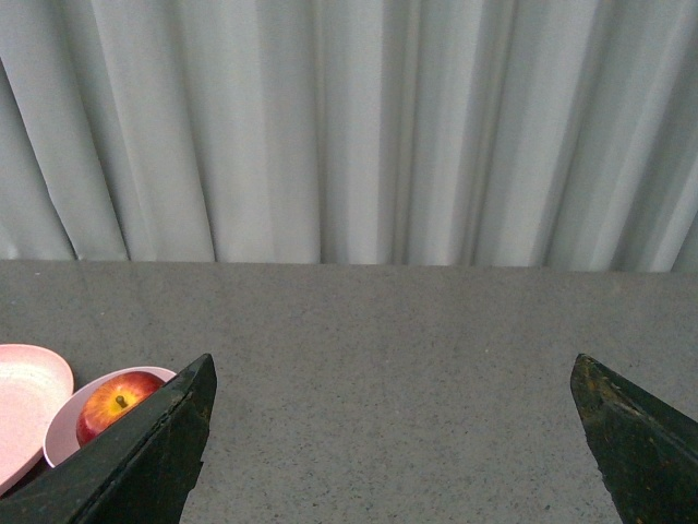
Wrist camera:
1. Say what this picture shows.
A red and yellow apple sits in a pink bowl beside a pink dish on a grey speckled surface, with dark gripper fingers in front.
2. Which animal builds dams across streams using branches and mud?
Beavers build dams from branches and mud.
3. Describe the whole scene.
A grey speckled surface stretches out in front of a pale grey curtain, and most of it is empty. On the left are a pink dish and a pink bowl holding a red and yellow apple. Two dark gripper fingers reach in from the lower corners.
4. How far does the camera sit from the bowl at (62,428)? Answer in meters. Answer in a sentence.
Its depth is about 0.394 m.
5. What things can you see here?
Apple, pink bowl, pink plate, curtain, gripper fingers
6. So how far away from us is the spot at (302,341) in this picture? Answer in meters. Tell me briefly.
Roughly 0.552 m.
